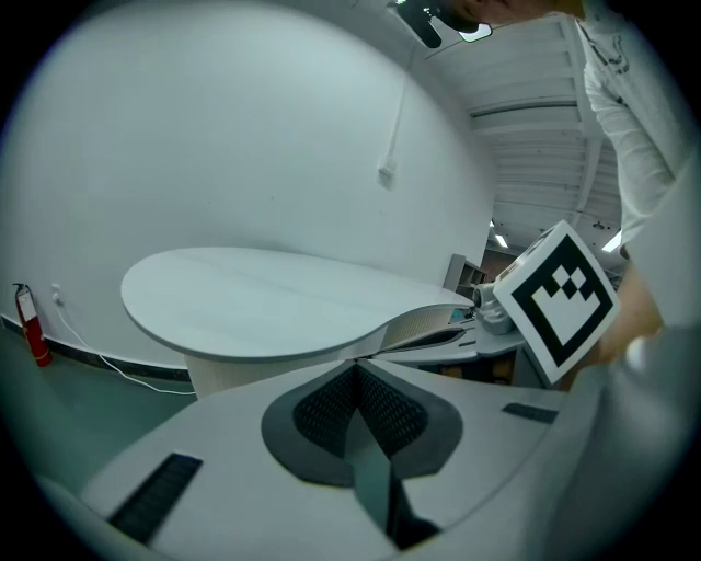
Q1. Next: the spot at [458, 317] or the spot at [324, 294], which is closer to the camera?
A1. spot at [324, 294]

Q2. How far is it from the spot at [440, 172] over to the spot at [312, 362]? (Unit: centimetres) Just the number.
A2. 145.0

Q3. Of the two, the spot at [440, 172] and the spot at [332, 325], which is closest to the camera?
A3. spot at [332, 325]

Q4. How far away from the viewer does the spot at [444, 170] sit? (Unit: centimetres) Just the number.
A4. 104.4

Q5. Tell me how far it is between the spot at [324, 294] and the spot at [444, 170]. (Unit: centimetres) Just the number.
A5. 138.3

Q6. Need the farther of the spot at [312, 362] and the spot at [321, 266] from the camera.
A6. spot at [321, 266]

